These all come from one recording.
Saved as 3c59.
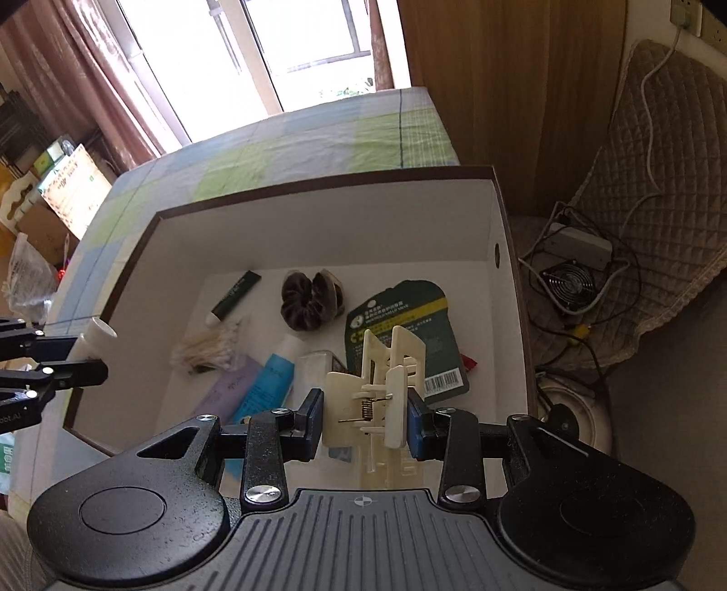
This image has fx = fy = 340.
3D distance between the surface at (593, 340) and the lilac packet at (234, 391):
642 mm.
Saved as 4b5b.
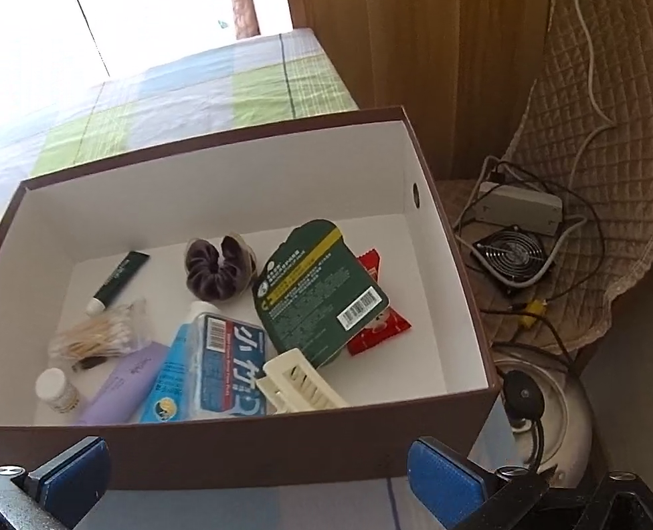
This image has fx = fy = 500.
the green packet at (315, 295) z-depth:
362 mm.
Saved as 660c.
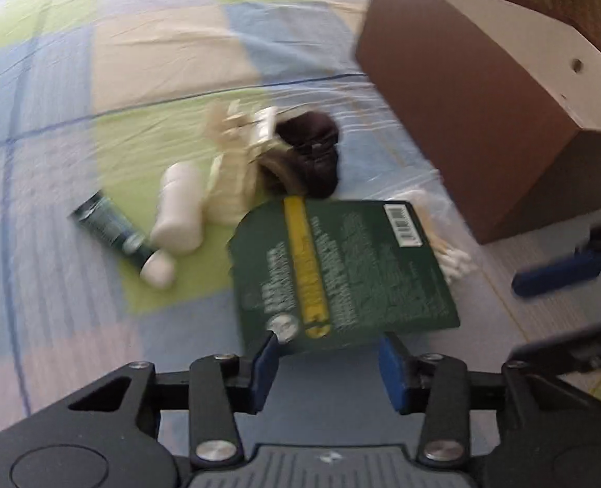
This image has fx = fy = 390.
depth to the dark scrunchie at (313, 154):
237 mm.
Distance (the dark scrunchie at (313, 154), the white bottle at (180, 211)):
90 mm.
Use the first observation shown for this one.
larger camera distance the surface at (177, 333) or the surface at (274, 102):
The surface at (274, 102).
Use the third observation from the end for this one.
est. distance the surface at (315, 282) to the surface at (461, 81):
556 mm.
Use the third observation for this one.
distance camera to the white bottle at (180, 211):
198 mm.
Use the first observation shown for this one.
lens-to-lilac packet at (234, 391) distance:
293 mm.
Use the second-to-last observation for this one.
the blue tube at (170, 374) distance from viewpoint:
352 mm.
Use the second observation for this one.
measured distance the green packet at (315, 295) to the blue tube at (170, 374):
123 mm.
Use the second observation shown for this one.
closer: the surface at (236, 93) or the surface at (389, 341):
The surface at (389, 341).
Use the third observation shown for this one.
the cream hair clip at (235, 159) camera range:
212 mm.
